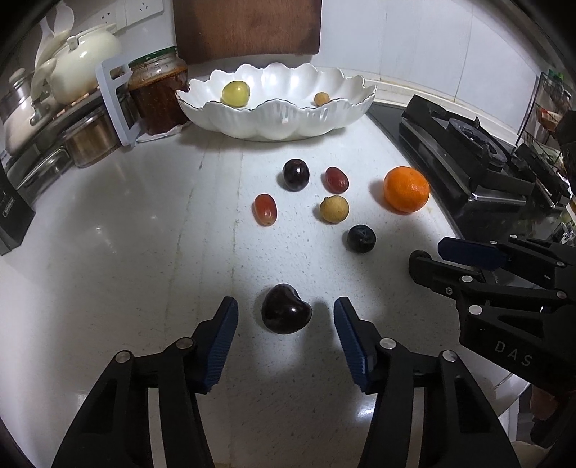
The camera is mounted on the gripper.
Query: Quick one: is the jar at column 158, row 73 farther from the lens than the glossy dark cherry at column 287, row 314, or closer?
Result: Farther.
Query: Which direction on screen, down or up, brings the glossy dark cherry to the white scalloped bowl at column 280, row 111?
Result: Up.
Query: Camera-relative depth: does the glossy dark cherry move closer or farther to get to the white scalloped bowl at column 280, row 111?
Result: Farther.
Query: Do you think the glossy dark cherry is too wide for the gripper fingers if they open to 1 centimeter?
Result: Yes.
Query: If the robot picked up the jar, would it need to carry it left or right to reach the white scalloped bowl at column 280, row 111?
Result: Right.
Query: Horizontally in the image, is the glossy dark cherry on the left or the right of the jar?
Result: Right.
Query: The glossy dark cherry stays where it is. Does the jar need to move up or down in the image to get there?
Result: Down.
